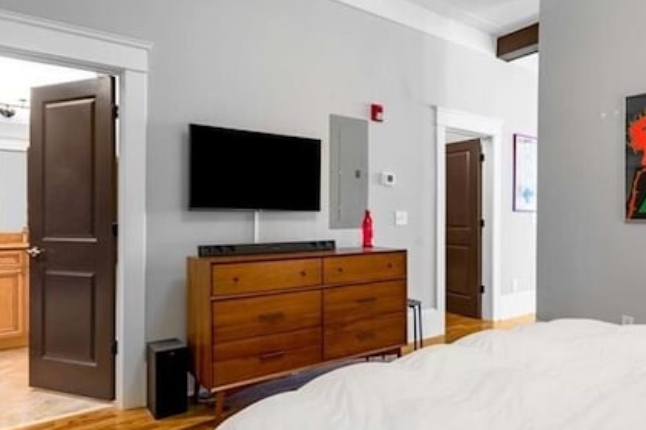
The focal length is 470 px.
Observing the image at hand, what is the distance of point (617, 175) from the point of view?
2952mm

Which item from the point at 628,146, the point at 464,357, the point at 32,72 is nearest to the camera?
the point at 464,357

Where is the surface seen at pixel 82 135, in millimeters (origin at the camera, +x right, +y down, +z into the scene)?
(-1447, -483, 3122)

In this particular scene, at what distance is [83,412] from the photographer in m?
2.91

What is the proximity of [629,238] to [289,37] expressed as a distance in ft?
9.03

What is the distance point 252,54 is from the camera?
10.9 feet

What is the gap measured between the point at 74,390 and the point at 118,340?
520 millimetres

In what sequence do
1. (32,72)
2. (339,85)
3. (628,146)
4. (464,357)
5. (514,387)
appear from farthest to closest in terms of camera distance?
(32,72)
(339,85)
(628,146)
(464,357)
(514,387)

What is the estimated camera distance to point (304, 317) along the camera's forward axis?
2.96m

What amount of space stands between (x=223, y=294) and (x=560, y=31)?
3030 mm

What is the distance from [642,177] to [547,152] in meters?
0.76

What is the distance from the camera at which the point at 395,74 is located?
3974 mm

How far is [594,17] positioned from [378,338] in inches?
108

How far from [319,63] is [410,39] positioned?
3.20 ft

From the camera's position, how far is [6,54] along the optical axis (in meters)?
2.68

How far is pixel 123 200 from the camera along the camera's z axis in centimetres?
290

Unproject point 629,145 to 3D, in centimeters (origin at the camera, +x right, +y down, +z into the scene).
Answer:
(204, -47, 287)

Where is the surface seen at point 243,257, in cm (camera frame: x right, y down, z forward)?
(-45, 25, 283)

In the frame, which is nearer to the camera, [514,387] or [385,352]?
[514,387]

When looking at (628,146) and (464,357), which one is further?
(628,146)

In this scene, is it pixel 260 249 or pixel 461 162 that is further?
pixel 461 162

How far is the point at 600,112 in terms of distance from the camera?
10.0ft

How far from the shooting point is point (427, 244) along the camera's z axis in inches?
164
